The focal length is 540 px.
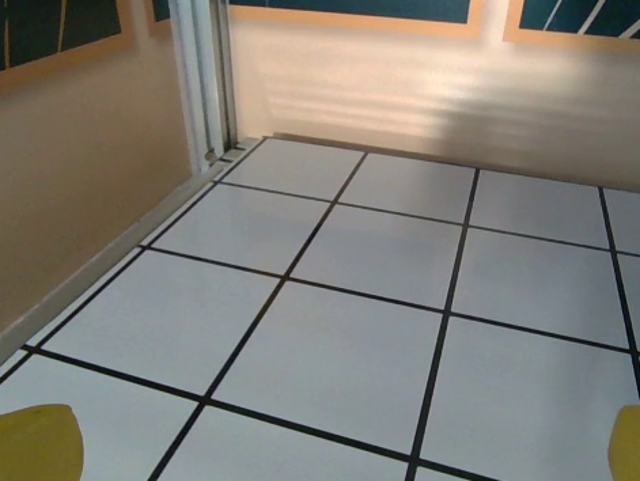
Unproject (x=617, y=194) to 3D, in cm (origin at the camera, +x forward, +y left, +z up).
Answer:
(42.3, -24.0, 3.7)

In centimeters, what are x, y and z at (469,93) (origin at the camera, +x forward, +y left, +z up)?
(46.0, -12.9, 12.7)

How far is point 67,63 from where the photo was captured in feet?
1.23

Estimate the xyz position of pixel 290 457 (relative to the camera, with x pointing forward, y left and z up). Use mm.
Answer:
(229, 13, -92)

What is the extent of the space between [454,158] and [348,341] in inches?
10.40

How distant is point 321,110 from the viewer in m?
0.51

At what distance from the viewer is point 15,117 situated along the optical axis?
13.42 inches

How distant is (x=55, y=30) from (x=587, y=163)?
1.395 feet

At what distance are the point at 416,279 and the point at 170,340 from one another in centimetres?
15.0

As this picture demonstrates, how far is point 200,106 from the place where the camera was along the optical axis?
1.678ft

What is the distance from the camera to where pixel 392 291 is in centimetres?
32.4

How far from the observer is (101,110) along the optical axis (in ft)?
1.34

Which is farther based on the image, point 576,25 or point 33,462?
point 576,25

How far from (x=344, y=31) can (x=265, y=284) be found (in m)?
0.26

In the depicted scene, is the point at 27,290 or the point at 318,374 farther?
the point at 27,290

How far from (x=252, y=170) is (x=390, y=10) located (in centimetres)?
17.9

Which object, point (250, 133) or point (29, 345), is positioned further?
point (250, 133)

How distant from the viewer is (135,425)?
244 millimetres

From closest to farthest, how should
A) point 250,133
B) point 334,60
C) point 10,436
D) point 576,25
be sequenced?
point 10,436 → point 576,25 → point 334,60 → point 250,133

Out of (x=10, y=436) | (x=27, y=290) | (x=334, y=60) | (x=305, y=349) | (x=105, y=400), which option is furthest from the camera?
(x=334, y=60)

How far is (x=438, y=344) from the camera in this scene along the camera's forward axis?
286mm

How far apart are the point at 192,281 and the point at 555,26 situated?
1.105 ft

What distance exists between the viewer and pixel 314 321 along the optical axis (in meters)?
0.30
